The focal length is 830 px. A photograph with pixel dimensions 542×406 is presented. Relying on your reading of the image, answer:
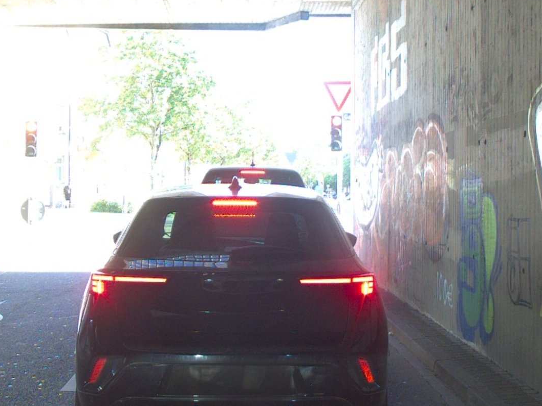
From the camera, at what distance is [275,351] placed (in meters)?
4.18

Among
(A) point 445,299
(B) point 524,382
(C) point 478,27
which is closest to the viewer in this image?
(B) point 524,382

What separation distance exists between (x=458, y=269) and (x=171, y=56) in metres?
47.9

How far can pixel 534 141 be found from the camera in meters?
6.24

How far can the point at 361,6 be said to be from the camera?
48.7ft

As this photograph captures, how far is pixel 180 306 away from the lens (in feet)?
14.1

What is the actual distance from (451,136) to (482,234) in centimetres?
149

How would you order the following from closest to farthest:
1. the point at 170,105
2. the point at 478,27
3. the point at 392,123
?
the point at 478,27, the point at 392,123, the point at 170,105

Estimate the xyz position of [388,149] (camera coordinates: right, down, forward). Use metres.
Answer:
(1.74, -0.75, 12.26)

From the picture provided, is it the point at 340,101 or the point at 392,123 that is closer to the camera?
the point at 392,123

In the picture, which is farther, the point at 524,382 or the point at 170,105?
the point at 170,105

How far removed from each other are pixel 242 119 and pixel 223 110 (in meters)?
2.28

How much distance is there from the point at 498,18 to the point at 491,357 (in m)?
2.79

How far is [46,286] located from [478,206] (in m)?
7.51

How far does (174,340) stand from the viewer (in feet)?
14.1

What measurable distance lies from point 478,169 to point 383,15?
550 cm

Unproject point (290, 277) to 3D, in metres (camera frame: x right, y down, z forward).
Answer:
(0.10, 0.37, 4.31)

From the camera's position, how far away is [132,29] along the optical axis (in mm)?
17470

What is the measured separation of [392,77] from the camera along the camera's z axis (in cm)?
1197

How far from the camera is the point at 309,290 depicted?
14.3 ft

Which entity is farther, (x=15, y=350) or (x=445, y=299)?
(x=445, y=299)

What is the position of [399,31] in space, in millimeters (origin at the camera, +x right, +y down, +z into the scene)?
(1780, -2248, 11350)

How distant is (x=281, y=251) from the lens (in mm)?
4406
